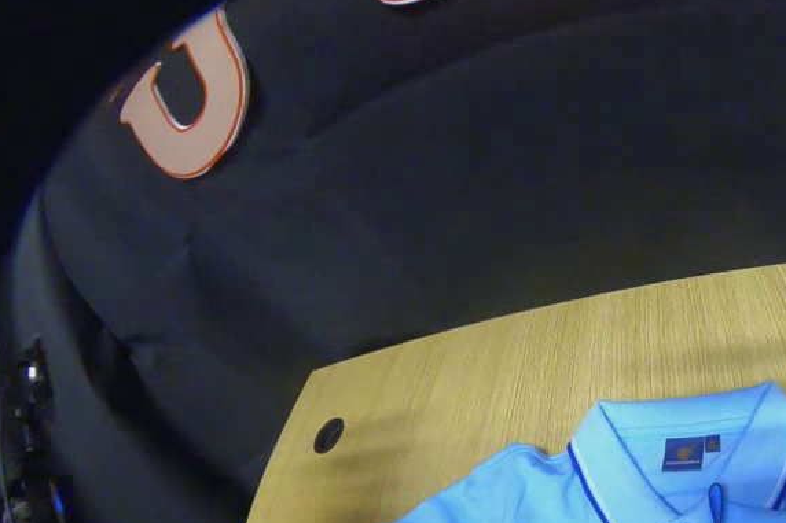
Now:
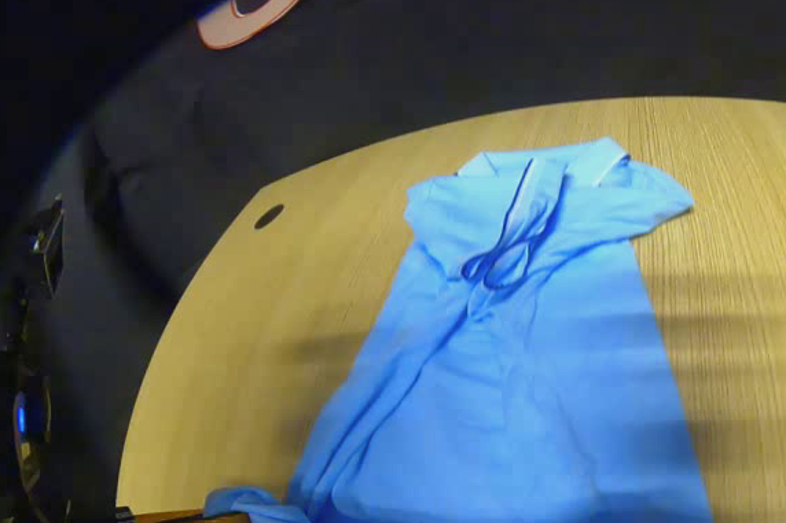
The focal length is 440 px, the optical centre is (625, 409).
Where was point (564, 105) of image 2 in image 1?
[676, 279]
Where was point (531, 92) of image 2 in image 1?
[631, 266]
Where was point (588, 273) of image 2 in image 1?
out of view
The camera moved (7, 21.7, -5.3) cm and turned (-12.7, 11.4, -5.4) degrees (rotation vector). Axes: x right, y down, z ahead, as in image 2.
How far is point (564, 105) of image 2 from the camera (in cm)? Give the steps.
Match in image 1: (676, 279)
Lens distortion: too large to triangulate
Depth by eye ≈ 45.6 cm
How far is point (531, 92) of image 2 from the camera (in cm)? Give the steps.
Match in image 1: (631, 266)
Lens distortion: too large to triangulate
Depth by eye ≈ 43.0 cm
